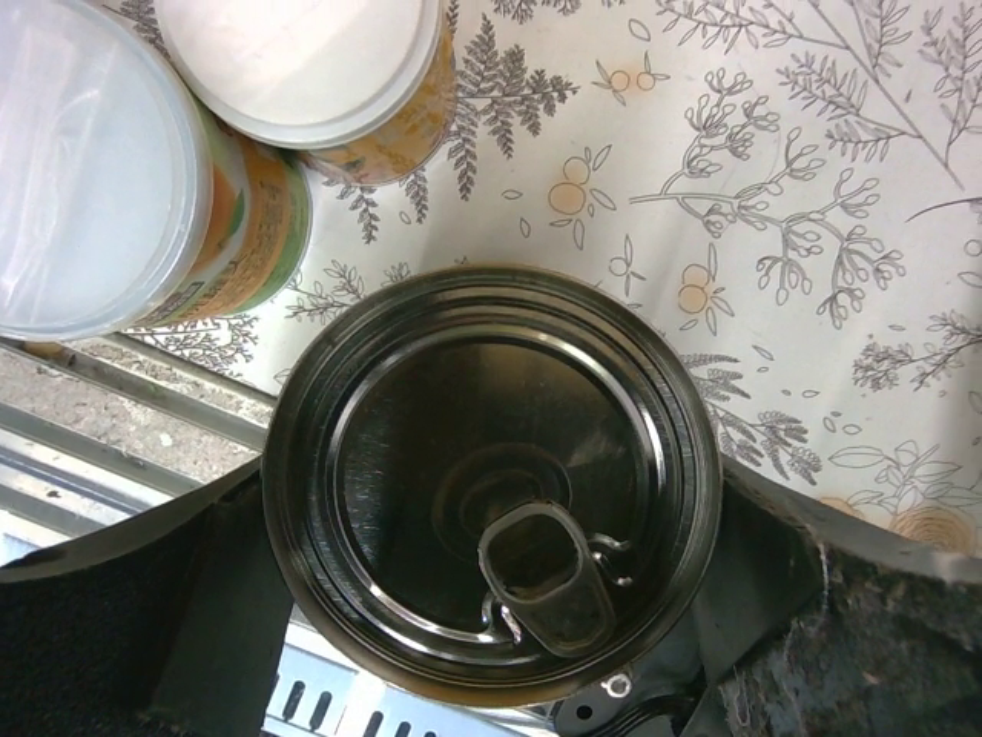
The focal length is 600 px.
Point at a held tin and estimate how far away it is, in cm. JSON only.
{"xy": [461, 384], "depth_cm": 11.0}
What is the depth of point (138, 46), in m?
0.127
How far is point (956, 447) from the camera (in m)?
0.224
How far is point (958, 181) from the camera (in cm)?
21.0
